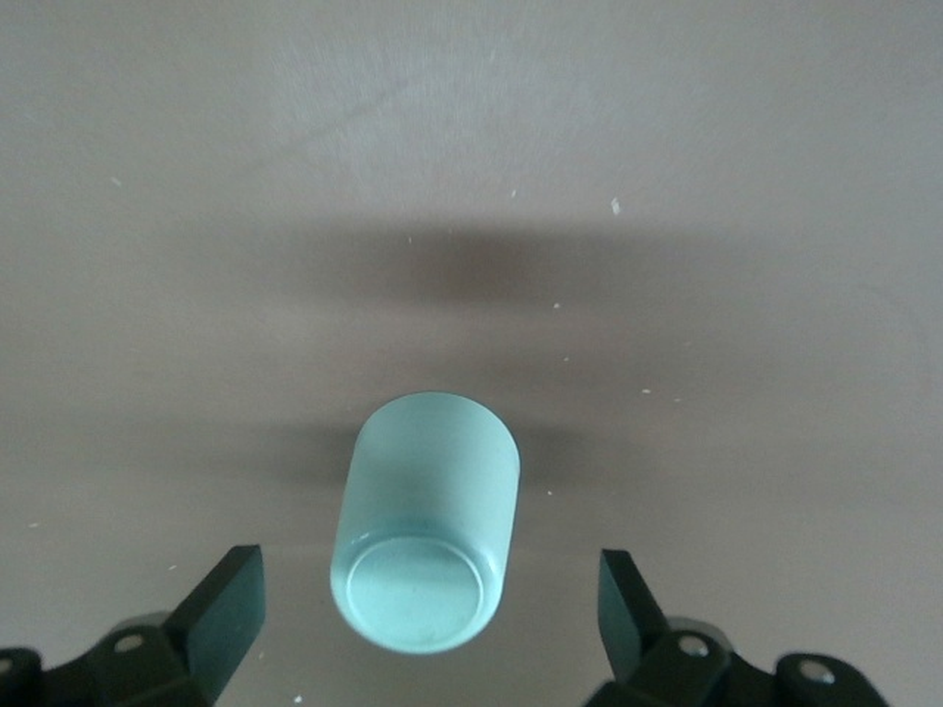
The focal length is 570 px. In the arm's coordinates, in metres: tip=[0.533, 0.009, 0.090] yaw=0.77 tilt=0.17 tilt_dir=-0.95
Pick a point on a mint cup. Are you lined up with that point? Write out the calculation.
Mint cup: pixel (430, 494)
Going straight down, the gripper lands at: (438, 552)
Error right in the image: about -0.004 m
Error up in the image: about 0.011 m
Image right, in the arm's axes = (cos(yaw), sin(yaw)) = (cos(0.77), sin(0.77)) = (0.718, 0.696)
Image up, in the arm's axes = (-sin(yaw), cos(yaw)) = (-0.696, 0.718)
Move = error right * image right + error up * image up = -0.004 * (0.718, 0.696) + 0.011 * (-0.696, 0.718) = (-0.011, 0.005) m
New position = tip + move = (0.533, 0.009) + (-0.011, 0.005) = (0.522, 0.014) m
Length of the move = sqrt((-0.011)^2 + 0.005^2) = 0.012 m
Lined up (within 0.02 m)? 0.012 < 0.02, so yes
